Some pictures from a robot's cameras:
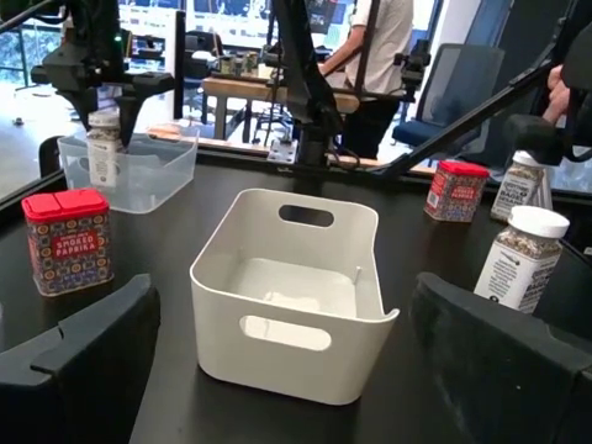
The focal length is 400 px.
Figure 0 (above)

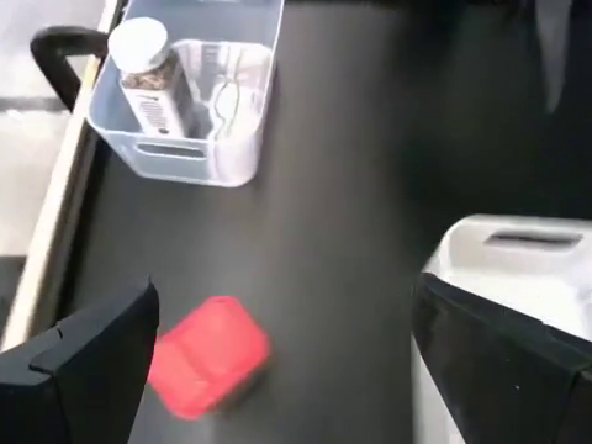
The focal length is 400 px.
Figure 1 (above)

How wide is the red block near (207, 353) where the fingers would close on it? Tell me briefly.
Around 7.9 cm across.
